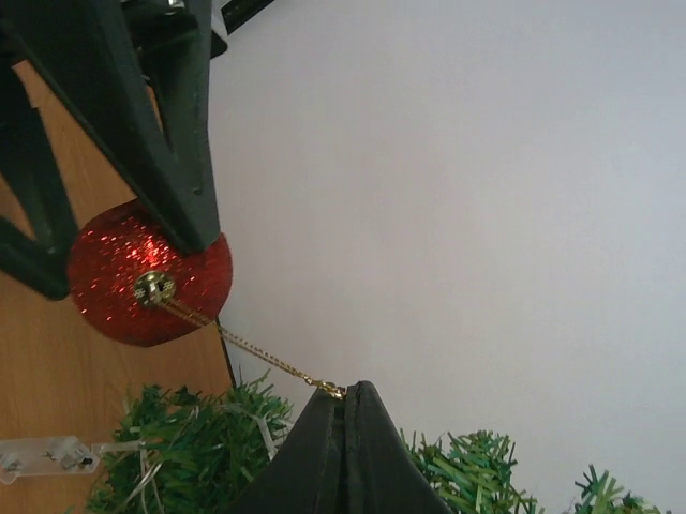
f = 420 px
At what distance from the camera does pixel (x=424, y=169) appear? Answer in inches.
The depth is 22.2 in.
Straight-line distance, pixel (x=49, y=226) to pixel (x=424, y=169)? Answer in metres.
They're about 0.489 m apart.
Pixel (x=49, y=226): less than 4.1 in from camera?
No
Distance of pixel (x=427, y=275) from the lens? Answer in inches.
Approximately 21.6 in.
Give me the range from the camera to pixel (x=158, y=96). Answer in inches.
Somewhere near 4.7 in.
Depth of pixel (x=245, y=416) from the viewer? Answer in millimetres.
Looks like 223 mm.
